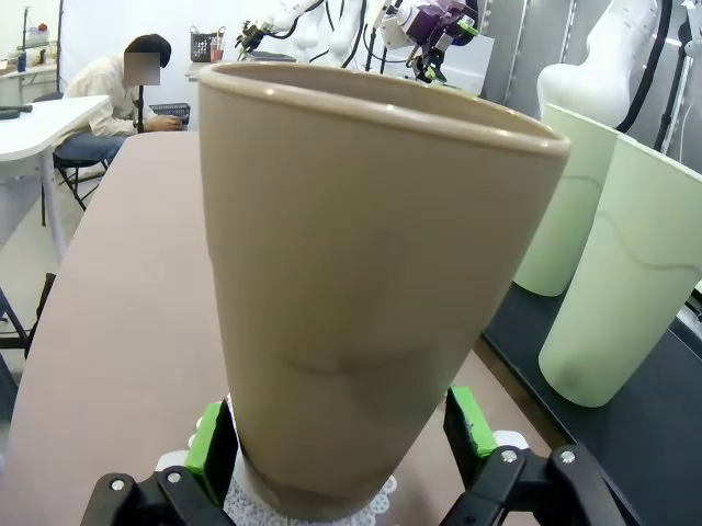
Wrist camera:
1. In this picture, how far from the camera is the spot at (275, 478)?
109 millimetres.
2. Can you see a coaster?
Yes.
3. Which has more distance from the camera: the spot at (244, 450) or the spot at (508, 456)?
The spot at (244, 450).
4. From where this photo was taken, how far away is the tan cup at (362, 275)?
57 millimetres.
